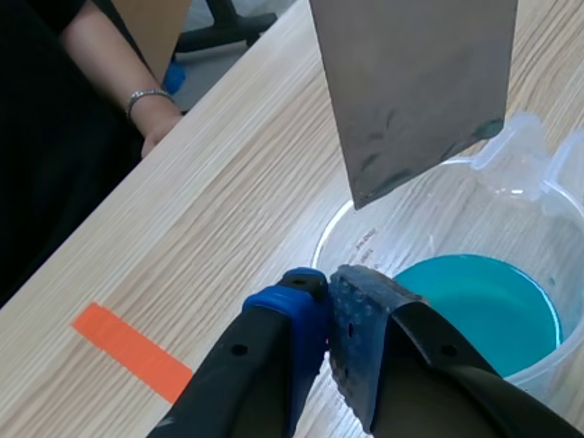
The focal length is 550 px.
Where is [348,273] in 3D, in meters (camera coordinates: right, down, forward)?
(0.012, 0.012, 0.121)

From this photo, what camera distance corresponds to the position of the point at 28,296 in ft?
1.181

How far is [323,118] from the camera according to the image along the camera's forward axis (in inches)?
15.07

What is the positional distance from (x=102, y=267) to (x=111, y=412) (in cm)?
10.6

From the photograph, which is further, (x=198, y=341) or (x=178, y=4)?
(x=178, y=4)

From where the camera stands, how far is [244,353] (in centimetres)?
9.1

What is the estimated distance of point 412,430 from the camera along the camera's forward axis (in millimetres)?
92

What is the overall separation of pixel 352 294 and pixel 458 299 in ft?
0.466

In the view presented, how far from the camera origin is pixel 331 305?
4.78 inches

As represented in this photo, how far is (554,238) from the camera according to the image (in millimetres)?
197

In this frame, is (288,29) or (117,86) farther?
(117,86)

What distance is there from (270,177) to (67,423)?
191 millimetres

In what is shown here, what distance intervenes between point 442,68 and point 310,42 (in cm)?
34.8

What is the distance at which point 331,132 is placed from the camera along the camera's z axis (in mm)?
371

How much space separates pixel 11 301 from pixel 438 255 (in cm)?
28.4

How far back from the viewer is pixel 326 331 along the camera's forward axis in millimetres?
122

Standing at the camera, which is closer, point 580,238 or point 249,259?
point 580,238

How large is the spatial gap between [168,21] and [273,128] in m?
0.968

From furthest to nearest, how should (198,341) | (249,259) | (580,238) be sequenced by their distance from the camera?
(249,259) > (198,341) > (580,238)

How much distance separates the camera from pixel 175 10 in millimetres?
1268

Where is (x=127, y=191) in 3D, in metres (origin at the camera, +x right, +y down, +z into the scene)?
(-0.119, -0.020, 0.398)

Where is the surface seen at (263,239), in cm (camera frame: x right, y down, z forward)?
(-1.7, 1.3, 32.9)

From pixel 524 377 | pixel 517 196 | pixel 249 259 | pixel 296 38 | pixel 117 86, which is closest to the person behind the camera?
pixel 524 377
